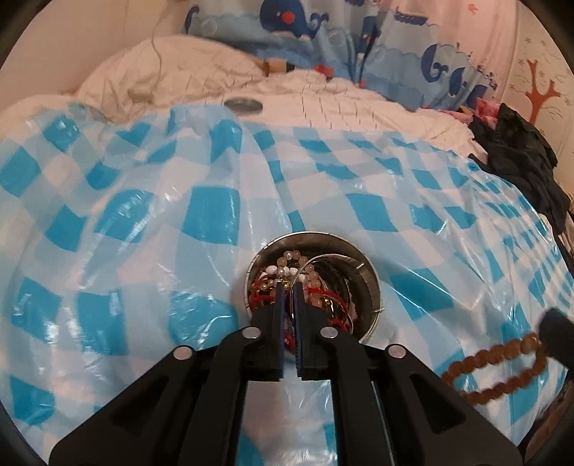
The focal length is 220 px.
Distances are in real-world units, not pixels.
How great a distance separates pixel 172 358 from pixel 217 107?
0.316 m

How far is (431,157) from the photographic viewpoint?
0.405m

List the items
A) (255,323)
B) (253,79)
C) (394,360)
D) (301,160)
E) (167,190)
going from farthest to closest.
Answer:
(253,79), (301,160), (167,190), (255,323), (394,360)

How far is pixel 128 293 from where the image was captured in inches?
5.16

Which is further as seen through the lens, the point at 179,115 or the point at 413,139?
the point at 413,139

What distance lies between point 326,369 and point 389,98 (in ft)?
3.419

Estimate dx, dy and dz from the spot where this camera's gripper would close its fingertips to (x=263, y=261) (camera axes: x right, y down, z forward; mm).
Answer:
(-17, -13, 41)

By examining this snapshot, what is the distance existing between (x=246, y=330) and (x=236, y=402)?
0.033 metres

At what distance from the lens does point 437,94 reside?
74.1 centimetres

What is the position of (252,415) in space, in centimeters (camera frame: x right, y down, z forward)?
(-2.4, 13.1, 11.7)

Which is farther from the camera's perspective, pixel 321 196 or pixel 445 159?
pixel 445 159

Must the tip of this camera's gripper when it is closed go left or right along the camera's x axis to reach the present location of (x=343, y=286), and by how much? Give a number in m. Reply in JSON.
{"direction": "right", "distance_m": 0.049}

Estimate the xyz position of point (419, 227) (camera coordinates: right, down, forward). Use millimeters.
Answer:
(178, -7, 256)

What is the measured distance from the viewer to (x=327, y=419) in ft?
0.399

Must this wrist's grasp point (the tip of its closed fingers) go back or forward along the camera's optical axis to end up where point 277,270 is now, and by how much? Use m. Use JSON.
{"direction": "forward", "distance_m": 0.047}

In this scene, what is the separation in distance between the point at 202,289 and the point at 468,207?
44.3 cm

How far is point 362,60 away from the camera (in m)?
0.685

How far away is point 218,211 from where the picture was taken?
7.96 inches

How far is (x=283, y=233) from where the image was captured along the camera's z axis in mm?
220

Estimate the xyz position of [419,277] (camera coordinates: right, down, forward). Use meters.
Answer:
(0.129, 0.043, 0.182)

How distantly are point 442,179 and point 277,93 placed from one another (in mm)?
523

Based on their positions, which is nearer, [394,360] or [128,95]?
[394,360]

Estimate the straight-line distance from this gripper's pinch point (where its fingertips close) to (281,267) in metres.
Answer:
0.050

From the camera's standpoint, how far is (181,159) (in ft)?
0.761

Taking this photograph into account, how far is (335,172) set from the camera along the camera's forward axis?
314mm

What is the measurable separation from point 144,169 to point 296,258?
0.203 meters

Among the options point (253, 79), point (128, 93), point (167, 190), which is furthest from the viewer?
point (253, 79)
